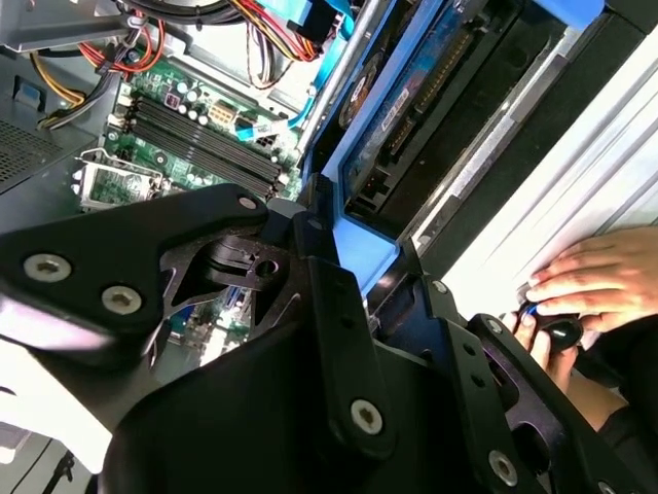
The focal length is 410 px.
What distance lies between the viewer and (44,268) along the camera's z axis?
6.6cm

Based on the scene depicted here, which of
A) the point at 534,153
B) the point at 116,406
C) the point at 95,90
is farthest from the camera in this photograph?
the point at 95,90

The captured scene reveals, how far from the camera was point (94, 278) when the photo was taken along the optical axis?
6.7 cm

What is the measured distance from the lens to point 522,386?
0.334 ft

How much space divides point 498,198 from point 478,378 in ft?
0.465

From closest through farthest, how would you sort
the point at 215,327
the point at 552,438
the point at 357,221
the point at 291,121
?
the point at 552,438, the point at 357,221, the point at 291,121, the point at 215,327

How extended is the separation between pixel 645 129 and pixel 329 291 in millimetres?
409

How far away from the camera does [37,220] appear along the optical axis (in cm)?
32.9

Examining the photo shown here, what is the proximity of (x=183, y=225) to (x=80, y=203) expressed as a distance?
342 millimetres

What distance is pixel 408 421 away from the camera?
7.6 cm

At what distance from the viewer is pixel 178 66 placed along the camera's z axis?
13.24 inches

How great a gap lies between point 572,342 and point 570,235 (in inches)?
4.46

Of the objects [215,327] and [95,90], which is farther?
[215,327]

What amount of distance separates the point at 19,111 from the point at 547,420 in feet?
1.432

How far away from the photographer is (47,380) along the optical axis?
61 mm

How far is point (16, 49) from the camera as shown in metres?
0.200

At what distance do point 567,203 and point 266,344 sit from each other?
41.2 cm

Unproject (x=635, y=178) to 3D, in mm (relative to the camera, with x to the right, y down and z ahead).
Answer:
(294, -63, 383)

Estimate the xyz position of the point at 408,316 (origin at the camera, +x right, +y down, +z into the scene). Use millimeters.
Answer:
(24, 21, 121)

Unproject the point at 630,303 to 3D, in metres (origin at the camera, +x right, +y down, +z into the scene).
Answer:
(0.286, 0.055, 0.379)

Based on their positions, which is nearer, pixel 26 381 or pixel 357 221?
pixel 26 381

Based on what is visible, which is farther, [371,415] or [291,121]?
[291,121]

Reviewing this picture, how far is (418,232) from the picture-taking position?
0.228 m
